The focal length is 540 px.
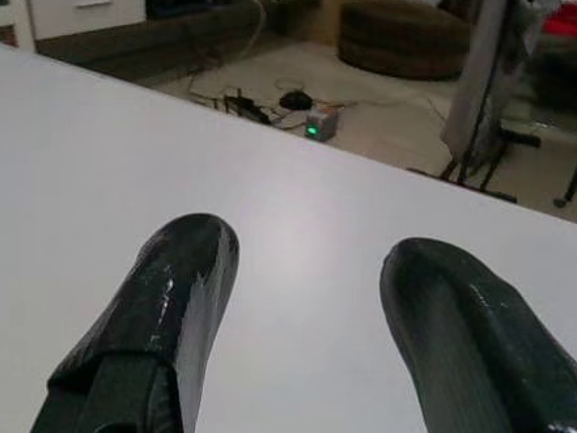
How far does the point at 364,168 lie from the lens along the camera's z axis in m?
0.348

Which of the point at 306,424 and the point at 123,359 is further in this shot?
the point at 306,424

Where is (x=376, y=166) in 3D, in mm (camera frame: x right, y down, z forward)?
(57, -32, 351)

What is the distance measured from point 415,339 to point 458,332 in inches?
0.50

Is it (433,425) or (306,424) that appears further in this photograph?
(306,424)

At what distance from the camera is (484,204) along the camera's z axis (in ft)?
1.035

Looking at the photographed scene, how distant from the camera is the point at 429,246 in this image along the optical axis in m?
0.090

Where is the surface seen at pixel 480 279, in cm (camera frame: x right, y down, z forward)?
(2.6, 0.9, 7.4)

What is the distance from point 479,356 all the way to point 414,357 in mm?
19

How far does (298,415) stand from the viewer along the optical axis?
0.171 meters

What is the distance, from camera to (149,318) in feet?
0.202

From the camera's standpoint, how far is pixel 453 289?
0.251 feet

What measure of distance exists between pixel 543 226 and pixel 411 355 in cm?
24.3

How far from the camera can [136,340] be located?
0.059 m

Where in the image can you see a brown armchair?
(410,17)

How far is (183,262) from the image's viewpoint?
0.073 meters

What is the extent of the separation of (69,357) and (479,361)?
0.049 metres

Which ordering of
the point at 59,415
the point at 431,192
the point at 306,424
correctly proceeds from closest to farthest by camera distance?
the point at 59,415 → the point at 306,424 → the point at 431,192
